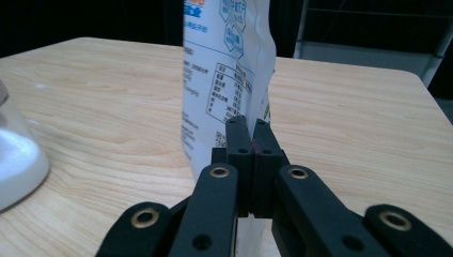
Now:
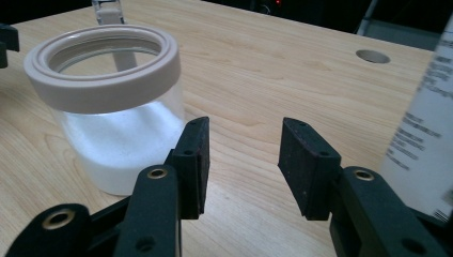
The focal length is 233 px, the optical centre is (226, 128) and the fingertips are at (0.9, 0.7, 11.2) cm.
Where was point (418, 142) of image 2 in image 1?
[191, 135]
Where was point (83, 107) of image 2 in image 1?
out of view
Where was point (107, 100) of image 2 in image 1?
out of view
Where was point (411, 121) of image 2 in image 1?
[184, 117]
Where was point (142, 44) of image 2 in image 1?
out of view
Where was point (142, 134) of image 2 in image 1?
out of view
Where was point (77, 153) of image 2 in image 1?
out of view
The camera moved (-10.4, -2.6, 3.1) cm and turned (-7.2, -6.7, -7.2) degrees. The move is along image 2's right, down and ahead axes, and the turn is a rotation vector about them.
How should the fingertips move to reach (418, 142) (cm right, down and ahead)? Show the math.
In image 1: (191, 135)
Lens distortion: small
Corrected for the turn = (191, 135) rotated by (7.2, 6.7, 7.2) degrees = (220, 103)
Disparity in x = 220 - 418 = -198 px
Pixels from centre = 220 - 226 = -6 px
Depth = (focal length · move right - pixels from centre · move ahead) / disparity = (233 · (-10.4) - (-6) · 3.1) / (-198) = (-2423.2 - (-18.6)) / (-198) = -2404.6 / (-198) = 12.1 cm
Right of the camera = (x - centre x) · depth / focal length = (418 - 226) · 12.1 / 233 = 10.0 cm
Down from the camera = (y - centre y) · depth / focal length = (142 - 128) · 12.1 / 233 = 0.7 cm
From the fingertips = (right, down, depth) - fingertips = (10.0, 0.7, 12.1) - (0.9, 0.7, 11.2) = (9.1, 0.0, 0.9) cm
Between the fingers? no
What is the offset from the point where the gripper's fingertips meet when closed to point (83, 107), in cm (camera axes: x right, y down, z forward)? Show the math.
In image 1: out of view, so can't triangulate
Estimated depth ≈ 10.9 cm
Right of the camera = (x - centre x) · depth / focal length = (83 - 226) · 10.9 / 233 = -6.7 cm
Down from the camera = (y - centre y) · depth / focal length = (107 - 128) · 10.9 / 233 = -1.0 cm
From the fingertips = (right, down, depth) - fingertips = (-6.7, -1.0, 10.9) - (0.9, 0.7, 11.2) = (-7.6, -1.7, -0.3) cm
Between the fingers? no
